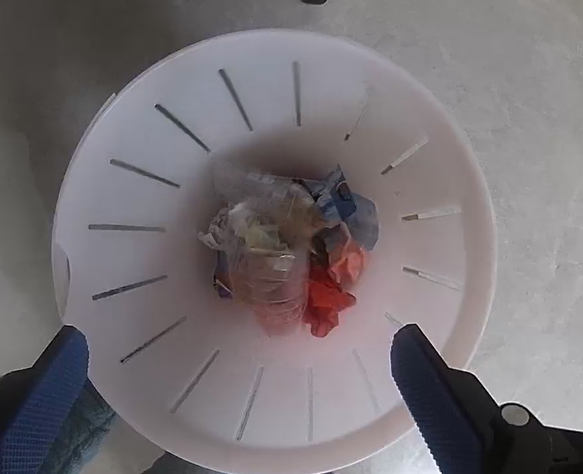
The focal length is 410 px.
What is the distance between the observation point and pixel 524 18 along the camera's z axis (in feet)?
1.921

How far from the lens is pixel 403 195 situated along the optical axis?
276mm

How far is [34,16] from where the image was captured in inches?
23.89

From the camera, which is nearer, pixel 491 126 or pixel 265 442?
pixel 265 442

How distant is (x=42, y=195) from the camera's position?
619 mm

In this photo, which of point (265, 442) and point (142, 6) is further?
point (142, 6)

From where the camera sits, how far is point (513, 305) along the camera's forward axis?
0.608 m

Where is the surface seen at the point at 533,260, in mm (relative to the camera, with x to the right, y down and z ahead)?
(413, 42, 606)

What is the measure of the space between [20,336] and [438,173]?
74.7 centimetres

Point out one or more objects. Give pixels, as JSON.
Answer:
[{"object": "white slotted trash bin", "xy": [273, 401]}]

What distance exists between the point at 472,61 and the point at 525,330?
0.457 metres

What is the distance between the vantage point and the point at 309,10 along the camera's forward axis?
23.41 inches

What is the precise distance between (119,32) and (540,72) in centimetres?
75.2

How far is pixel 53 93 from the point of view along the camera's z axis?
0.612 metres

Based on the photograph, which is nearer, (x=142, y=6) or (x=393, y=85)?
(x=393, y=85)

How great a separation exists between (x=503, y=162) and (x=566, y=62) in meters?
0.264

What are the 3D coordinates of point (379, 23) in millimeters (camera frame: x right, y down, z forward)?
(153, -346, 597)

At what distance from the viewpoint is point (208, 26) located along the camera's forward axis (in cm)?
59.9
